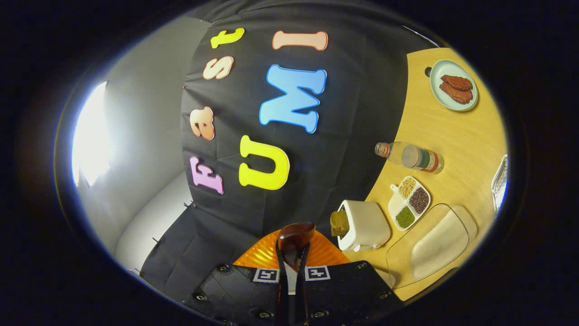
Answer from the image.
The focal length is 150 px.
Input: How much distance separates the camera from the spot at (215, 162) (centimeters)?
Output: It's roughly 86.3 cm from the lens.
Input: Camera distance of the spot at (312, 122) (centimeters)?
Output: I'd say 62.3 cm.
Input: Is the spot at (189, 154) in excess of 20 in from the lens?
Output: Yes.
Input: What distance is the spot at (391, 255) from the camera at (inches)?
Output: It's roughly 12.3 in from the lens.
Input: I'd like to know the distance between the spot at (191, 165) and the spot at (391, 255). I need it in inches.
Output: Roughly 52.3 in in a straight line.
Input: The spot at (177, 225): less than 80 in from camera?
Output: Yes.
